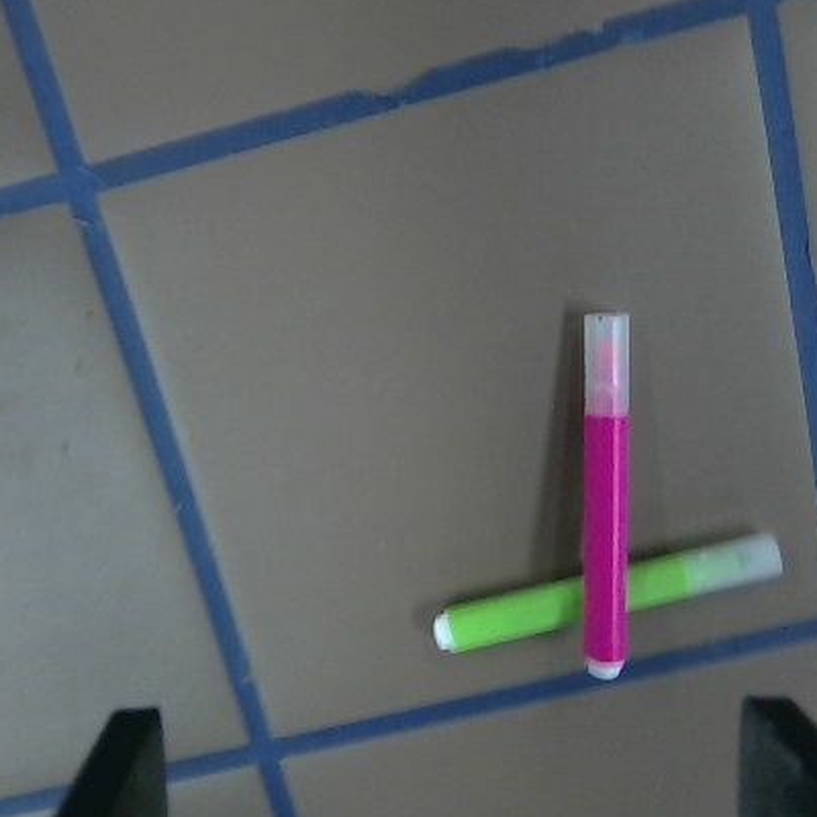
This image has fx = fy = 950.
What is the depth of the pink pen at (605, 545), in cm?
34.7
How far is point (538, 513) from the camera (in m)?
0.365
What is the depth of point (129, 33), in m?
0.319
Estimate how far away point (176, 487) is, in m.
0.364
